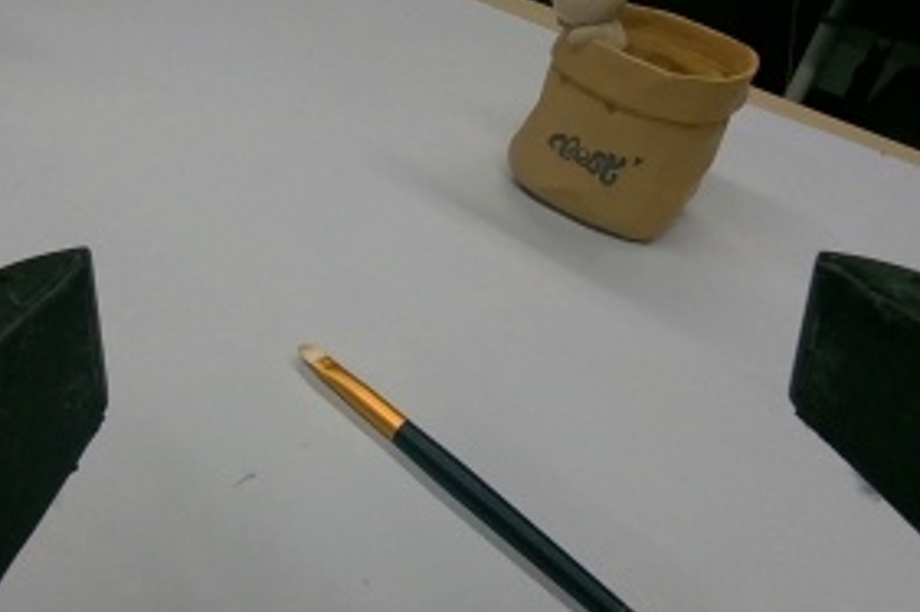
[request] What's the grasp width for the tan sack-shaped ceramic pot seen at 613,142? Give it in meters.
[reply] about 0.072m
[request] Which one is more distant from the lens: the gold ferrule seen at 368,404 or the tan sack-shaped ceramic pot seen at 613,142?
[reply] the tan sack-shaped ceramic pot
